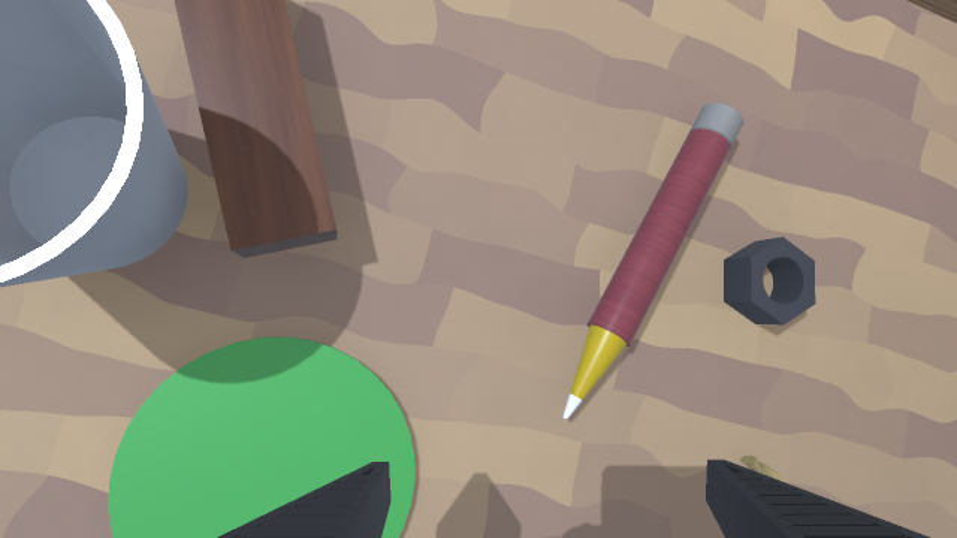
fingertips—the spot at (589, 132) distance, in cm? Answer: 15.1 cm
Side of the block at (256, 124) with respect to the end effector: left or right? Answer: left
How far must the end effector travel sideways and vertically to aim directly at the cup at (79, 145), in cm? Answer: 15.0 cm left; 8.2 cm up
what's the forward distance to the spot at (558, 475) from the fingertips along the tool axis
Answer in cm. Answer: 8.2 cm
